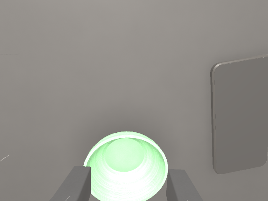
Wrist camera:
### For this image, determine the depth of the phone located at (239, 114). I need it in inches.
9.6 in

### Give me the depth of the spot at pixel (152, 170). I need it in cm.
25.0 cm

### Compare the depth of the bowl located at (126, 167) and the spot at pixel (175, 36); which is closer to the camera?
the spot at pixel (175, 36)

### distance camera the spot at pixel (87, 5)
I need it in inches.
7.7 in

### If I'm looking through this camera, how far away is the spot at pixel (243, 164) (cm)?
27.0 cm

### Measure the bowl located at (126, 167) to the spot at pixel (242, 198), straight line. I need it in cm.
19.4 cm

